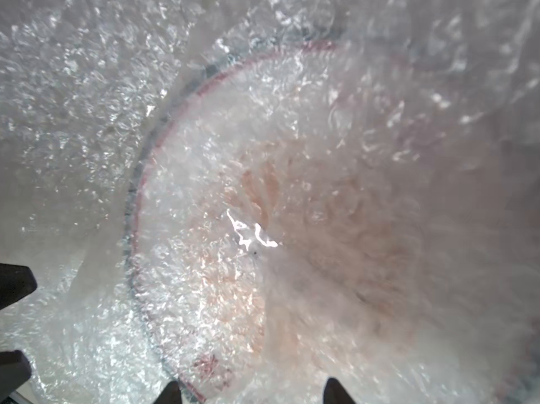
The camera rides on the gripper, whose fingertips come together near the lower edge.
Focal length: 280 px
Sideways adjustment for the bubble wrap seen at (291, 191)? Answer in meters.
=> It comes to 0.020 meters right.
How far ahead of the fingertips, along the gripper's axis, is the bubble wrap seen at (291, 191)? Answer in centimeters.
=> About 6.4 centimeters, forward only.
